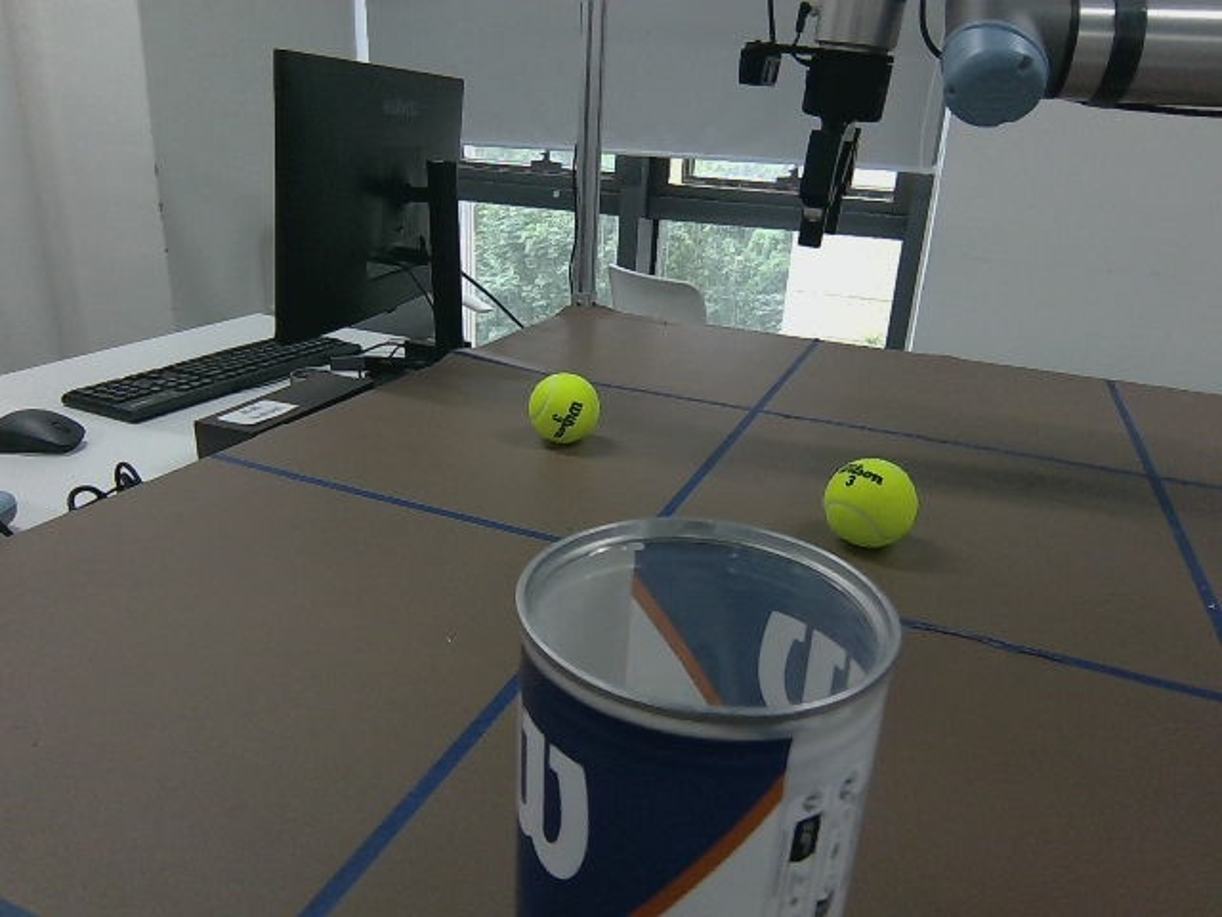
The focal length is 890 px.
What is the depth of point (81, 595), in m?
0.56
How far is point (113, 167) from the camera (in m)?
2.10
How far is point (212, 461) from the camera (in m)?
0.77
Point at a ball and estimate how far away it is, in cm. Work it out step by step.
Pixel: (871, 491)
Edges: (823, 503), (917, 503)
Span in the image = 917 - 823 = 94 px
Real span ≈ 6.8 cm
Depth = focal length * real span / span in the image = 890 * 6.8 / 94 = 64.4 cm
